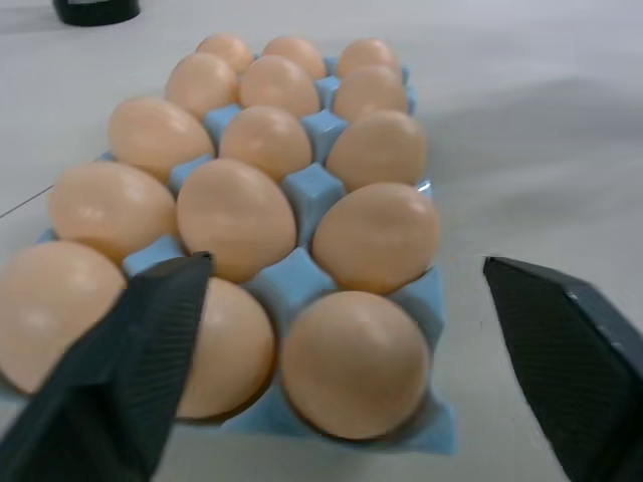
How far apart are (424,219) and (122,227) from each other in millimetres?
102

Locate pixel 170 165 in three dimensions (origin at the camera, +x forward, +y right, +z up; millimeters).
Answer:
(169, -65, 33)

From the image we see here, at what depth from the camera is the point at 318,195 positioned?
148mm

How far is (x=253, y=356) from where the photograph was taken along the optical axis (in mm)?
109

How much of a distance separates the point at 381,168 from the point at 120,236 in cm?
10.0

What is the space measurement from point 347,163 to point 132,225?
3.35 inches

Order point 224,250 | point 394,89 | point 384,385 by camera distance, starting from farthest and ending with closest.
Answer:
point 394,89 > point 224,250 > point 384,385

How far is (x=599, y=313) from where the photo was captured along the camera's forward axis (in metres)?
0.066

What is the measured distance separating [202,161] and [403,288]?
0.103m

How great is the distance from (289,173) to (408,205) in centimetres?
5.7

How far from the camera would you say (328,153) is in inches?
7.25

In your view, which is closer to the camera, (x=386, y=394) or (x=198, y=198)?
(x=386, y=394)

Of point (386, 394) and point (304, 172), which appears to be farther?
point (304, 172)

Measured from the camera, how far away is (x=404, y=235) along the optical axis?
12.5 centimetres

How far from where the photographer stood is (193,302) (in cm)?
8.5

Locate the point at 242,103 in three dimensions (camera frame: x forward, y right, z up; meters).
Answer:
(0.206, -0.041, 0.072)

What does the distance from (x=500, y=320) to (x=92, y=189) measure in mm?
134

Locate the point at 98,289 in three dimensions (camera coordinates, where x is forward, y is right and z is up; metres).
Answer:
(0.116, -0.066, -0.014)

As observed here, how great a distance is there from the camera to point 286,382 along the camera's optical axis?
105mm

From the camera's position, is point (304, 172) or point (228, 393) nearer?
point (228, 393)

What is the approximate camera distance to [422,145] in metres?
0.167

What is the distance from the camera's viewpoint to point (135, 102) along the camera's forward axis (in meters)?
0.171

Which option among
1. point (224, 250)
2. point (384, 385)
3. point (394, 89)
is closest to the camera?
point (384, 385)
